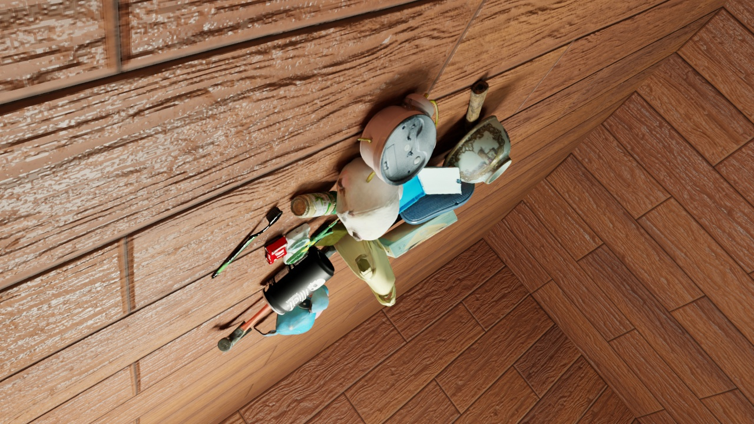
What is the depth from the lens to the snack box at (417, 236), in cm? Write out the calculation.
Edges: (385, 251), (452, 210)
True size across the view ≈ 20.4 cm
Size in the image = √((452 − 385)² + (251 − 210)²) = 79 px
Focal length ≈ 540 px
Distance from the camera = focal length × true size ÷ size in the image = 540 × 20.4 ÷ 79 = 139.4 cm
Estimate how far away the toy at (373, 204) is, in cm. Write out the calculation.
Edges: (360, 157), (360, 240)
True size across the view ≈ 14.2 cm
Size in the image = 240 − 157 = 83 px
Distance from the camera = focal length × true size ÷ size in the image = 540 × 14.2 ÷ 83 = 92.4 cm
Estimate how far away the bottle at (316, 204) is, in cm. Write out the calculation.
Edges: (290, 207), (336, 202)
True size across the view ≈ 7.7 cm
Size in the image = √((336 − 290)² + (207 − 202)²) = 46 px
Distance from the camera = focal length × true size ÷ size in the image = 540 × 7.7 ÷ 46 = 90.4 cm
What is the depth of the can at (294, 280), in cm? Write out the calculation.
Edges: (270, 306), (327, 257)
True size across the view ≈ 16.0 cm
Size in the image = √((327 − 270)² + (306 − 257)²) = 75 px
Distance from the camera = focal length × true size ÷ size in the image = 540 × 16.0 ÷ 75 = 115.2 cm
